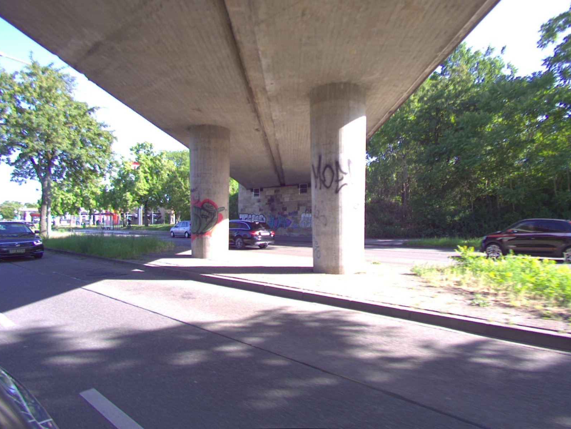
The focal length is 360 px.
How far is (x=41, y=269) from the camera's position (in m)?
11.1

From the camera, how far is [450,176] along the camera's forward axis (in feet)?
90.1

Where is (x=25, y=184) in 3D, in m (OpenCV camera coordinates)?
(-17.78, -2.00, 25.09)

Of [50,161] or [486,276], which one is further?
[50,161]

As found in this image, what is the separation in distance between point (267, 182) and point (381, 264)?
2004cm

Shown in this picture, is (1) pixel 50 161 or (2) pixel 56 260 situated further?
(1) pixel 50 161

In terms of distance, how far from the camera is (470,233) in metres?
24.0

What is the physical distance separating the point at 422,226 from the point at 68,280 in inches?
901

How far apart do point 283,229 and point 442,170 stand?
43.5 ft

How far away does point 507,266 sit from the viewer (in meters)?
7.61

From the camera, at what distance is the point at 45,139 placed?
20794 mm

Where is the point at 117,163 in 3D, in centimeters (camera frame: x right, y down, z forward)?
(-1109, -330, 2394)

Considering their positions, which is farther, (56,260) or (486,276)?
(56,260)

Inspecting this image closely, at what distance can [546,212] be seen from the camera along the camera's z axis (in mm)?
21189

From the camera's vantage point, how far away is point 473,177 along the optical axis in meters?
24.7

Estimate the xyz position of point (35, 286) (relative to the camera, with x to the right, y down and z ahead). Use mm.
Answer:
(-5607, 1568, 8216)

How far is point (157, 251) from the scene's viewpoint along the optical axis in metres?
14.0

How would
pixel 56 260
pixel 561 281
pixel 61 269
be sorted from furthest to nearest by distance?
pixel 56 260 > pixel 61 269 > pixel 561 281

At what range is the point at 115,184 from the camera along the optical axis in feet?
197

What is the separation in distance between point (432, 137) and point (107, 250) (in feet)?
79.0

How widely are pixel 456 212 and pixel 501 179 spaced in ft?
18.3

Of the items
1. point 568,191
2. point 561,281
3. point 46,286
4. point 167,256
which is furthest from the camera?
point 568,191

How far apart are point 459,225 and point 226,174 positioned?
1864cm
